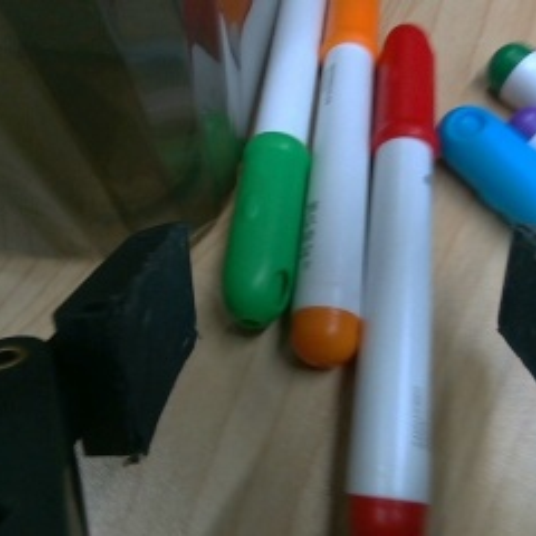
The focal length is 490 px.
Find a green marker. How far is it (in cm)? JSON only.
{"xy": [260, 262], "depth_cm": 10.5}
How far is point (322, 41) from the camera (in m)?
0.142
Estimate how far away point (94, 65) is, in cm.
6.9
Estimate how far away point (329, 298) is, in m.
0.102
